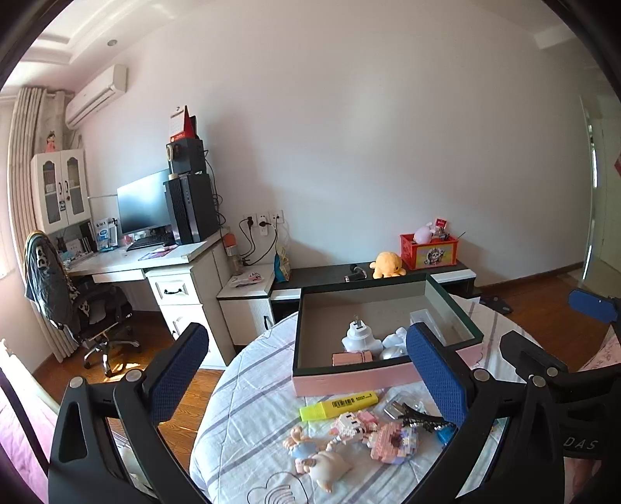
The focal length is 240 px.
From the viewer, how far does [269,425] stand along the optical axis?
0.245m

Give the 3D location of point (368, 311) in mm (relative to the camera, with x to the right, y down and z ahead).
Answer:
(128, 114, 463)

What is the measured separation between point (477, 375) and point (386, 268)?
121.1 centimetres

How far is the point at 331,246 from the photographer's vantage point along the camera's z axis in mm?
1491

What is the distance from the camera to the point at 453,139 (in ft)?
3.981

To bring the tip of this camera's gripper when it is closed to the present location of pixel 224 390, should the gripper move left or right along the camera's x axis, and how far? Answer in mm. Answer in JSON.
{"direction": "left", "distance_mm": 123}

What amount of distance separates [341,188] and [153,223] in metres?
1.234

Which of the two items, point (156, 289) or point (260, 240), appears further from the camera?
point (260, 240)

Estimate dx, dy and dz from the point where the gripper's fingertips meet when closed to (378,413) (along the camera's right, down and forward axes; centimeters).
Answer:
(9.2, 16.5, 11.3)

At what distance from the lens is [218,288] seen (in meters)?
1.254

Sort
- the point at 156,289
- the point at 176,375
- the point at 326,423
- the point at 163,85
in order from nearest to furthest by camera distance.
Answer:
the point at 176,375, the point at 326,423, the point at 156,289, the point at 163,85

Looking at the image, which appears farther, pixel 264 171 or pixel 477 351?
pixel 264 171

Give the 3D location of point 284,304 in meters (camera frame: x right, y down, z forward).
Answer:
(-0.110, 0.258, 1.229)

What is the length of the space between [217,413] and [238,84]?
1.627 metres

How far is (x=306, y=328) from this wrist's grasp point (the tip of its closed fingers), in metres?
0.313

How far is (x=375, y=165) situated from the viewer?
1.318m

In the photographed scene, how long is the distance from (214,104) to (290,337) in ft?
4.893

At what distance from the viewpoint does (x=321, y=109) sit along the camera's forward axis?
4.031ft

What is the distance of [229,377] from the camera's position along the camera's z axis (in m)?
0.334

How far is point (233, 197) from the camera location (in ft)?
4.668

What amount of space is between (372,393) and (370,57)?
1682 millimetres

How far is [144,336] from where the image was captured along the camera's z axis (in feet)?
5.076

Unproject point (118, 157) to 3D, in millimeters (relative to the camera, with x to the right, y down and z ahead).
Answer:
(-1498, -786, 1359)

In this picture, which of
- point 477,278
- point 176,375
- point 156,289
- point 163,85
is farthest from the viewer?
point 477,278

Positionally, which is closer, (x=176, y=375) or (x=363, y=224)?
(x=176, y=375)

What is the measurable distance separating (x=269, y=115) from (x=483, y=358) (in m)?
1.491

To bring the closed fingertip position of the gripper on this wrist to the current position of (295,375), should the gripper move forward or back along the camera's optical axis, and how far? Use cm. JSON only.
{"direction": "forward", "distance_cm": 14.9}
